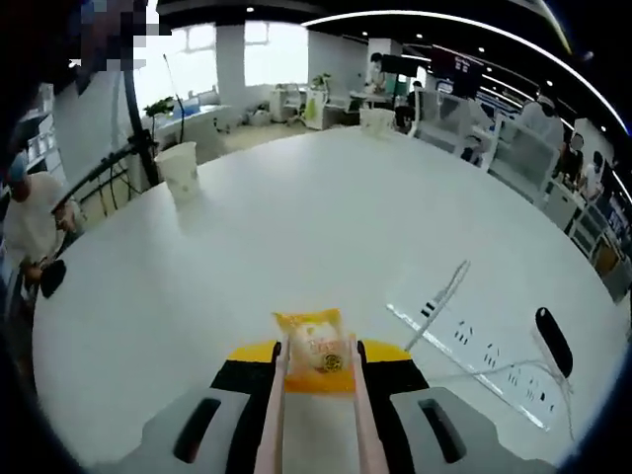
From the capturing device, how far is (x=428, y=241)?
0.240m

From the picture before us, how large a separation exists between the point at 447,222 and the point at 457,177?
8.62 inches

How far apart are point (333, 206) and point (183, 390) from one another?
0.289 meters

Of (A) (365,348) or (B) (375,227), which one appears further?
(B) (375,227)

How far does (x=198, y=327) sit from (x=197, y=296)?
0.038 meters

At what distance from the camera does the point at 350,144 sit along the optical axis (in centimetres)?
52.3

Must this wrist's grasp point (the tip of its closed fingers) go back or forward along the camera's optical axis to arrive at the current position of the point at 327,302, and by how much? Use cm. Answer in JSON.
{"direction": "forward", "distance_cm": 5.9}

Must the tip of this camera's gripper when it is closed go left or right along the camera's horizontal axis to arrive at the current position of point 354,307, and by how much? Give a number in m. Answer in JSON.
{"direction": "right", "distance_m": 0.020}

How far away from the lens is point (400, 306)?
0.179 m

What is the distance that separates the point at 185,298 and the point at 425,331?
242mm

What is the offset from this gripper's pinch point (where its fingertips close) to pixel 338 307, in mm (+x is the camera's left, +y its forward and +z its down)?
(-6, 54, 2)

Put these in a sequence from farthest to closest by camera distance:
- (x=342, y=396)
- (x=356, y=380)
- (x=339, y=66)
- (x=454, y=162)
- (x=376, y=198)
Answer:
(x=339, y=66) > (x=454, y=162) > (x=376, y=198) > (x=342, y=396) > (x=356, y=380)

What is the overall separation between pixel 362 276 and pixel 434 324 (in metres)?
0.088

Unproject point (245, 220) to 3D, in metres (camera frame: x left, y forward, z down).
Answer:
(0.105, 0.281, -0.034)

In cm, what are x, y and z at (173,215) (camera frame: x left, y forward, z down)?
(26.3, 30.7, -5.2)

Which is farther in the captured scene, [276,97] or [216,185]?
[276,97]

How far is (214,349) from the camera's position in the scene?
15.1 cm

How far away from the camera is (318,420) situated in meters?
0.111

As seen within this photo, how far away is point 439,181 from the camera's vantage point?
0.369 m

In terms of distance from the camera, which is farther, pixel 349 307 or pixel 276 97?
pixel 276 97

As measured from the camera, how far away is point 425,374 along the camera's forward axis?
0.424 ft

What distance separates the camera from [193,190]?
1.159ft

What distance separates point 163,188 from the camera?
408 mm

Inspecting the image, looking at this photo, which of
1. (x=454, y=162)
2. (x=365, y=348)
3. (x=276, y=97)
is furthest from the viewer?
(x=276, y=97)

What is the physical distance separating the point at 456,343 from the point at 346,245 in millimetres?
160

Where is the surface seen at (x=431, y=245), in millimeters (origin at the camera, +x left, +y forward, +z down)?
(-139, 235, 1)

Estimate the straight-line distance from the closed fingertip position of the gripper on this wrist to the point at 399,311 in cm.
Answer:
7.8
